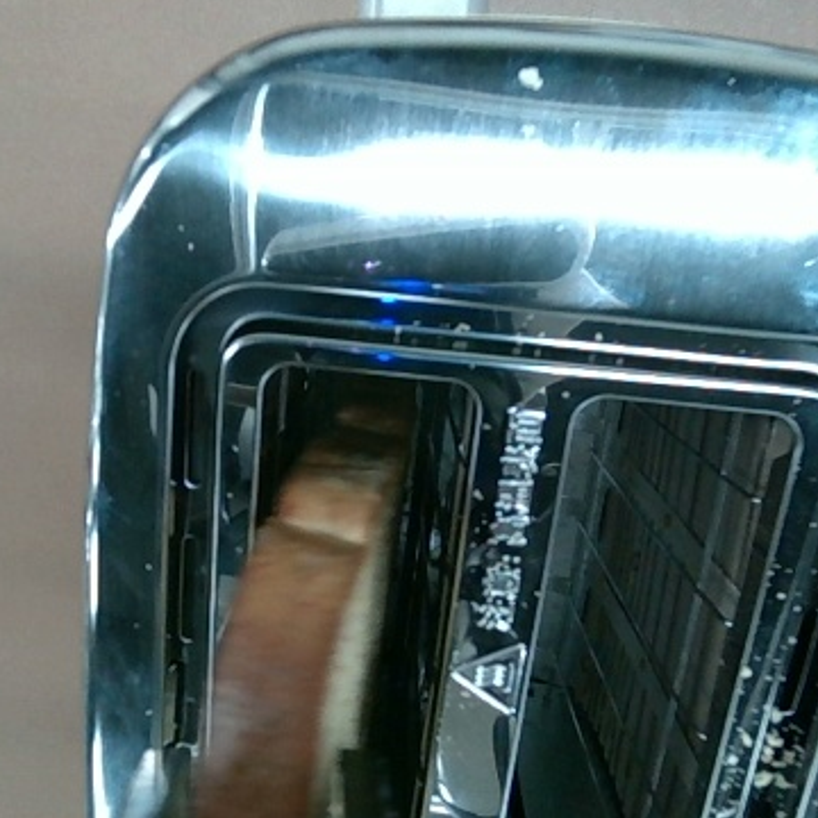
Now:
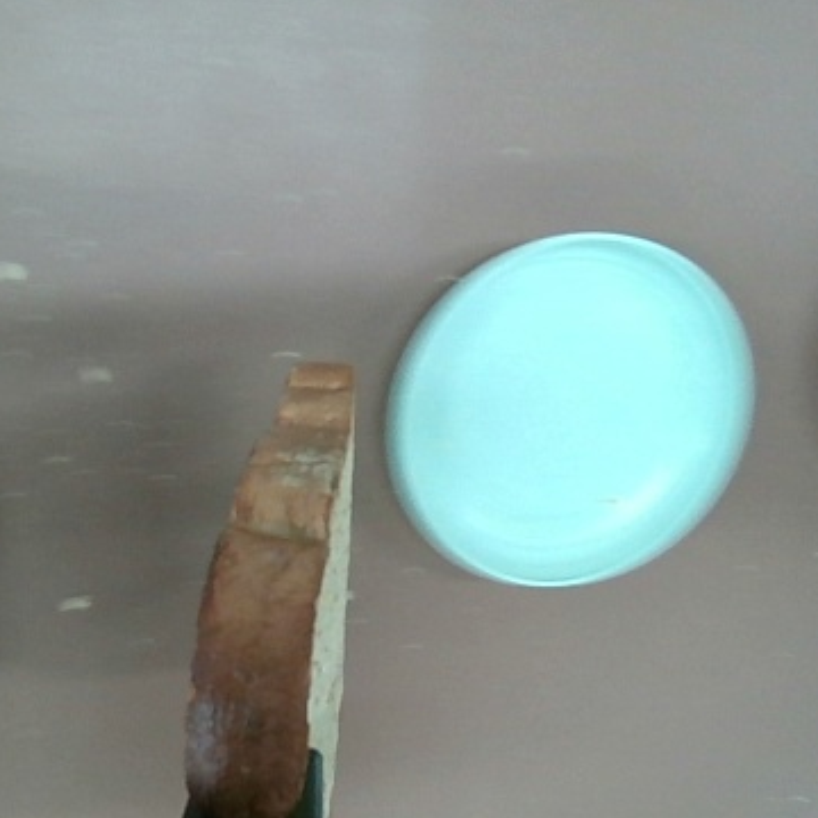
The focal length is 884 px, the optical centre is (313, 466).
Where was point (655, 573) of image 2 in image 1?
out of view
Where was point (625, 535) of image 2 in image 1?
out of view
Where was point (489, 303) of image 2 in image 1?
out of view
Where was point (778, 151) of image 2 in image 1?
out of view
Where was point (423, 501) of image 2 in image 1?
out of view
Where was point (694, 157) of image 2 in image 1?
out of view
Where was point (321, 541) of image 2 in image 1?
moved
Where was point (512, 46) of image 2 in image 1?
out of view
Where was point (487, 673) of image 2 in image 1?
out of view
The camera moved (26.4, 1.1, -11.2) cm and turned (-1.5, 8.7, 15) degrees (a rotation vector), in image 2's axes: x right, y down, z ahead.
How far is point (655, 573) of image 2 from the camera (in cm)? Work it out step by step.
In image 1: out of view, so can't triangulate
Depth by eye: about 54.4 cm
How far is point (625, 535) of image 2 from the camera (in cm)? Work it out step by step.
In image 1: out of view, so can't triangulate
Depth by eye: about 52.0 cm
